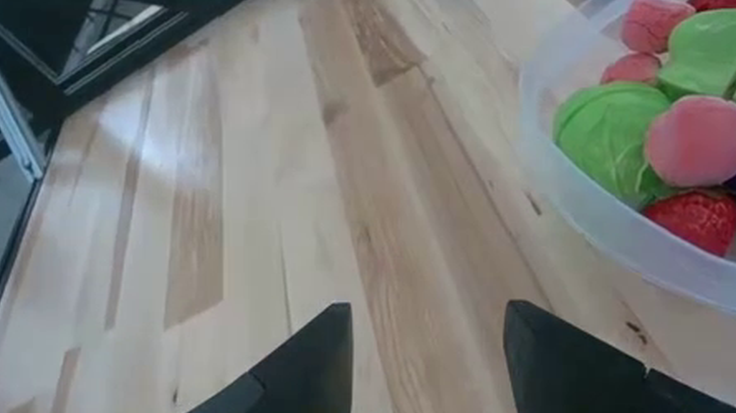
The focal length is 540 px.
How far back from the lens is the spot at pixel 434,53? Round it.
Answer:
37 centimetres
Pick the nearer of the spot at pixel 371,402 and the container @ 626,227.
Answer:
The container @ 626,227
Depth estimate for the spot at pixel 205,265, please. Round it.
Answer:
35 centimetres
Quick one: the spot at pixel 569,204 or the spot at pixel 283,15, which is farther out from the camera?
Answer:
The spot at pixel 283,15
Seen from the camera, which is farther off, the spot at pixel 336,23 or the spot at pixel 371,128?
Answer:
The spot at pixel 336,23
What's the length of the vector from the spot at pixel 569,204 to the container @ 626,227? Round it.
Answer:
3 centimetres
